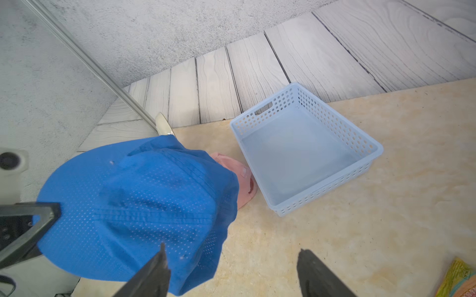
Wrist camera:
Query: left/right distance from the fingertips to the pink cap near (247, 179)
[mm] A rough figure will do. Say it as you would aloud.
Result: thirty millimetres right
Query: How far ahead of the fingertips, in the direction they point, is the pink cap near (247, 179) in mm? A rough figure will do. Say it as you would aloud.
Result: three hundred twelve millimetres
